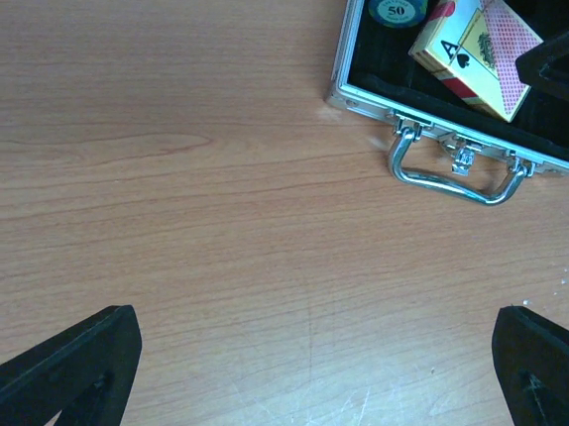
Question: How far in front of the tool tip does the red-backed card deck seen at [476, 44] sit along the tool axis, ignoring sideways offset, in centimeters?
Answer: Around 21 cm.

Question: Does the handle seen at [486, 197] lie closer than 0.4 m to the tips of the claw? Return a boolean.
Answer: True

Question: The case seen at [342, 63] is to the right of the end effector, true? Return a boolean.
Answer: True

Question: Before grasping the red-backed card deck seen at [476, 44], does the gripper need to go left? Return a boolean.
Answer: False

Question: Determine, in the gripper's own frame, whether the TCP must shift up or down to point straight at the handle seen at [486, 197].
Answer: Down.

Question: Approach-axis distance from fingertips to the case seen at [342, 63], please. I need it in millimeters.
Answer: Around 185 mm.

